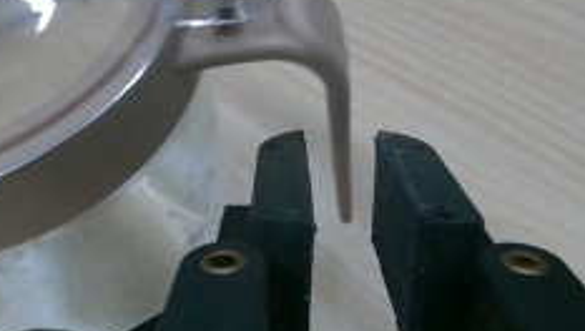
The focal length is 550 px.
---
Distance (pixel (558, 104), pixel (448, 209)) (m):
0.138
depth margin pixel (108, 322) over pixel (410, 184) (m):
0.065
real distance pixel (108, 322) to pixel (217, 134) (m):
0.069
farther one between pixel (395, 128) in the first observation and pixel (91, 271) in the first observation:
pixel (395, 128) in the first observation
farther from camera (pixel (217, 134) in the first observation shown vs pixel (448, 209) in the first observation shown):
pixel (217, 134) in the first observation shown
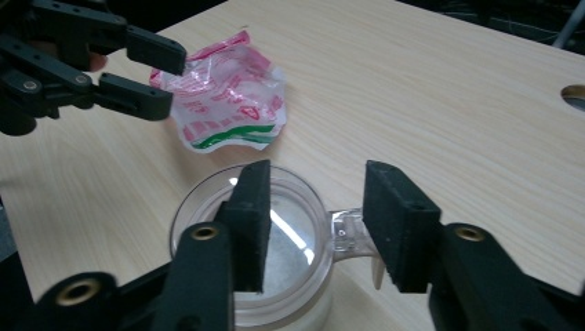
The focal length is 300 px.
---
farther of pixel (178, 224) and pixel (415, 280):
pixel (178, 224)
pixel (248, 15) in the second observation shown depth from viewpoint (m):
0.514
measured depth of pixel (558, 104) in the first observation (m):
0.190
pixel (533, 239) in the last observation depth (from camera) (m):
0.230
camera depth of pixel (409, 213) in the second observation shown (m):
0.072
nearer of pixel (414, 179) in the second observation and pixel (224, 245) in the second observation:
pixel (224, 245) in the second observation
